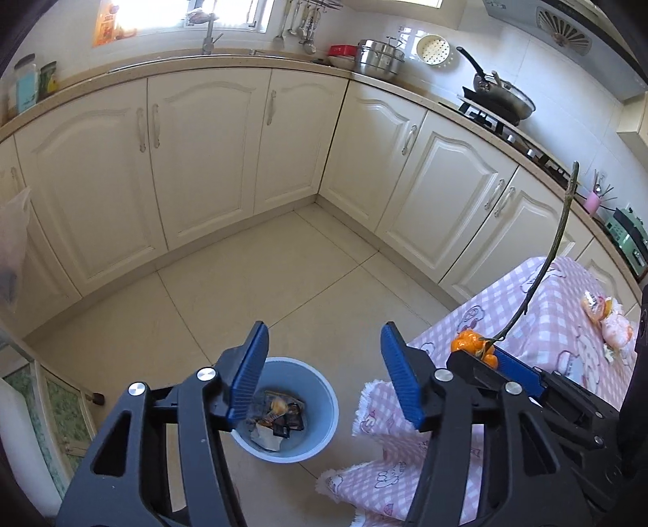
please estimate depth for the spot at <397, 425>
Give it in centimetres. 29.7 cm
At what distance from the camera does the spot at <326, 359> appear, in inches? 32.1 in
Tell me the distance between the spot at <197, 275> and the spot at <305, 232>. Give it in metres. 0.564 m
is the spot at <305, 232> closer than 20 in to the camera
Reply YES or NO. NO
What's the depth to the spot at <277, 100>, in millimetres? 760 mm
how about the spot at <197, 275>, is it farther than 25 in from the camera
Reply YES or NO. YES
